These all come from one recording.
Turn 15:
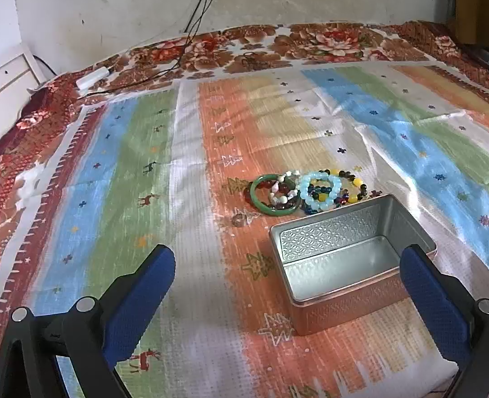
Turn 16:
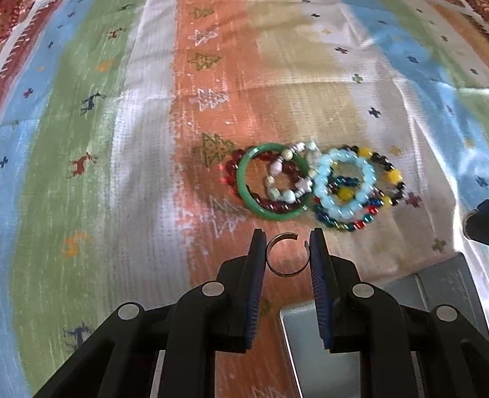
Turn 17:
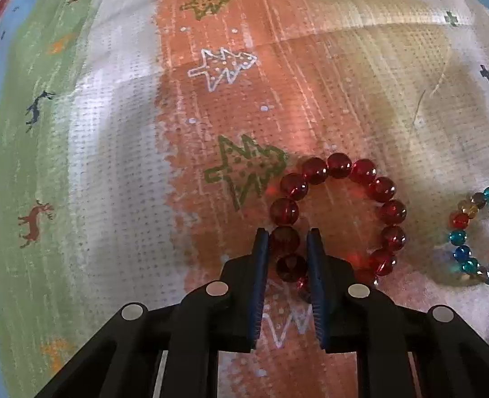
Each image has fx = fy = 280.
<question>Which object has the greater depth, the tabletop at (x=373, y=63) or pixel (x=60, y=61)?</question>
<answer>pixel (x=60, y=61)</answer>
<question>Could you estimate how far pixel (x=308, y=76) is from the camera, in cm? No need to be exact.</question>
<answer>15</answer>
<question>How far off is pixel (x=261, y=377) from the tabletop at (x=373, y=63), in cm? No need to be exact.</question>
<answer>19</answer>
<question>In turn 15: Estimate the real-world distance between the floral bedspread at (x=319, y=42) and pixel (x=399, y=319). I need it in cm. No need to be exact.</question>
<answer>100</answer>
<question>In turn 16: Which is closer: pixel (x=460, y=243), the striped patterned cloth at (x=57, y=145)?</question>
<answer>pixel (x=460, y=243)</answer>
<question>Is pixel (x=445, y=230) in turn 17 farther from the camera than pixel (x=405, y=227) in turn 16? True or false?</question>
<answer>False.</answer>
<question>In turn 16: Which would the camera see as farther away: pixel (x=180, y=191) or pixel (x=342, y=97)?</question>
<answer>pixel (x=342, y=97)</answer>
